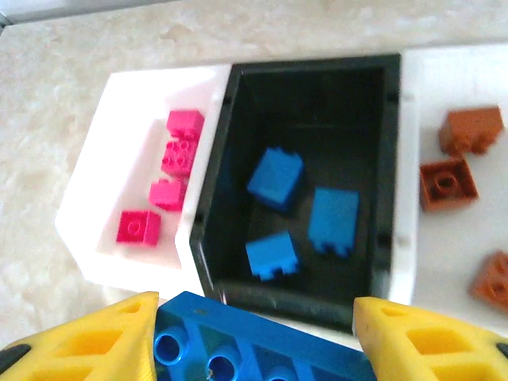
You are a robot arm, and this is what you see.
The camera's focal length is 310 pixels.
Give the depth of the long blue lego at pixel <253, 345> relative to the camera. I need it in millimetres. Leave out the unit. 81
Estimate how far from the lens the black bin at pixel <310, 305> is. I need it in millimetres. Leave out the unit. 200
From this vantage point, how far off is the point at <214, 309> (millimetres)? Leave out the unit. 94
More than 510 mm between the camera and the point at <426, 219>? no
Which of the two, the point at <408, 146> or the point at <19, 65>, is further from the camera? point at <19, 65>
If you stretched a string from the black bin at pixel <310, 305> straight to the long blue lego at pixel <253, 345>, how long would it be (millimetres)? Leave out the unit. 128
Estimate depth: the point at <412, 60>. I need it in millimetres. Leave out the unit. 194
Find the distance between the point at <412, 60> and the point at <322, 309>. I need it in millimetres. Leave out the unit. 168
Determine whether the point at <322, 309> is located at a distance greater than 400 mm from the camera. no
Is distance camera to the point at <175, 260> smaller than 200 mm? no
